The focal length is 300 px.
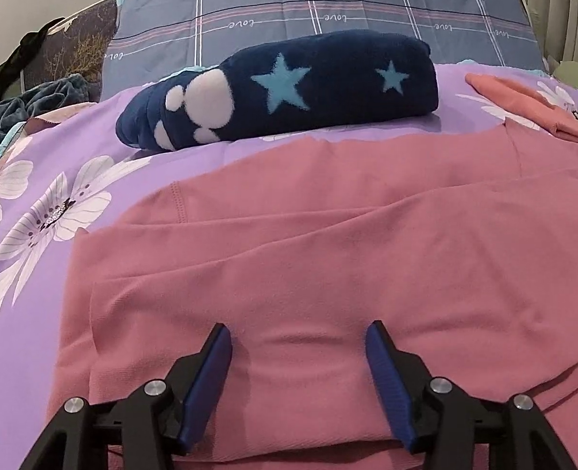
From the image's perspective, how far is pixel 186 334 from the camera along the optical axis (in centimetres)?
11.1

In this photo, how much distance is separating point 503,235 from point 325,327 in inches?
4.28

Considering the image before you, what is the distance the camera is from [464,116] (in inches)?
9.32

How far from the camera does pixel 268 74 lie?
23.7 centimetres

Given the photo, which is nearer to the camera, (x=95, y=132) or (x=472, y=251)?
(x=472, y=251)

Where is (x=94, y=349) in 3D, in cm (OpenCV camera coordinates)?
(-8.9, 5.0, 10.6)

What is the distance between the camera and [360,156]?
0.608 ft

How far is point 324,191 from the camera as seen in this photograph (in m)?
0.16

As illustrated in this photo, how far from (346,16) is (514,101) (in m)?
0.57

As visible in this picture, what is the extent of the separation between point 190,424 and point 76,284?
0.375 ft

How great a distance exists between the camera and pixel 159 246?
0.15 m

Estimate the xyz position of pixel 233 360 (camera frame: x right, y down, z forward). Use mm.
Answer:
(-21, 47, 103)

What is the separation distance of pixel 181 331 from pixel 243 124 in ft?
0.70

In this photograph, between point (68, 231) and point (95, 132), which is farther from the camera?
point (95, 132)

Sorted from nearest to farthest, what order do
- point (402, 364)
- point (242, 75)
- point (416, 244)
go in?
point (402, 364)
point (416, 244)
point (242, 75)

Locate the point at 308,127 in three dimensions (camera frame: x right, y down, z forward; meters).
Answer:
(0.016, -0.095, 0.252)

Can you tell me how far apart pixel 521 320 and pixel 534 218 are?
0.255 feet

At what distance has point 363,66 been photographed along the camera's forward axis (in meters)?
0.21

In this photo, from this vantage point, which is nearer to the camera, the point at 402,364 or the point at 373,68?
the point at 402,364

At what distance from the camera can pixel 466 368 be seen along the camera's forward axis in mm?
88

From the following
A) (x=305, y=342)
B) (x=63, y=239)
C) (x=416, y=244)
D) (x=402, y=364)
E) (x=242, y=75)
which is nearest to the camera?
(x=402, y=364)

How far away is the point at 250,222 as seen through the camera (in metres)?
0.15

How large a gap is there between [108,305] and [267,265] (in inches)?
3.15
